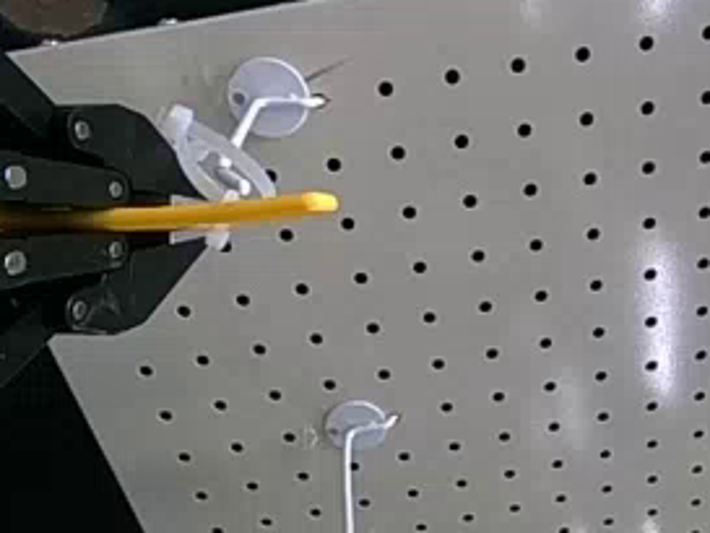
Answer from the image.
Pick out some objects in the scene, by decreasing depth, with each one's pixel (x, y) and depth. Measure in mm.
white pegboard hook: [360, 425], 303 mm
white pegboard hook: [266, 97], 234 mm

